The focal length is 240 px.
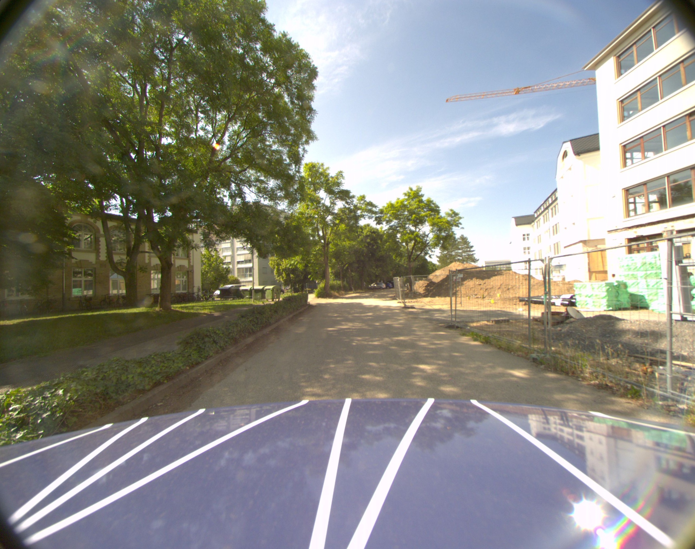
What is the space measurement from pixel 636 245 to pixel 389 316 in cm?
2549

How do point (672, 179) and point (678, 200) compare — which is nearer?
point (672, 179)

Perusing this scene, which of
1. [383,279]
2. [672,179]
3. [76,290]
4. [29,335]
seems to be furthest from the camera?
[383,279]

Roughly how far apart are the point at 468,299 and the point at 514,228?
7100 cm

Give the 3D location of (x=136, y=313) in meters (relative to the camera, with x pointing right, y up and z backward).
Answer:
(-11.99, -2.04, -13.79)

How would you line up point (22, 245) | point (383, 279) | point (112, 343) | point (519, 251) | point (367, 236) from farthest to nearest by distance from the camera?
point (519, 251), point (383, 279), point (367, 236), point (22, 245), point (112, 343)

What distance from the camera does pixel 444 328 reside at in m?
8.97

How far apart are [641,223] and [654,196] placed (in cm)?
606

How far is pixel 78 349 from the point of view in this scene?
630 centimetres

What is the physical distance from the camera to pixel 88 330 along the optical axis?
8714mm

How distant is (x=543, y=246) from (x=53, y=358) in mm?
78769

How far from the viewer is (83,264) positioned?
61.2 feet

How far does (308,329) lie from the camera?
9.29 m

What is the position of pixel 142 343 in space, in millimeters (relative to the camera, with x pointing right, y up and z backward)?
(-5776, -1846, -6840)

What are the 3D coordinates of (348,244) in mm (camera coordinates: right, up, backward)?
(7, 4176, -30797)

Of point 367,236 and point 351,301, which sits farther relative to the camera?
point 367,236

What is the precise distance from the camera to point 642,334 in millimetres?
5425

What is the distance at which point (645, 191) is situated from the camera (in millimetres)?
19109

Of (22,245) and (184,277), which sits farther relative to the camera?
(184,277)

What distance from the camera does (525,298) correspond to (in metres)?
16.7

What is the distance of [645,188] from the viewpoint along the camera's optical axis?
19.4 m

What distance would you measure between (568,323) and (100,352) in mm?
12948

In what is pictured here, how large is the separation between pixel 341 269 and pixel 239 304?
74.4ft
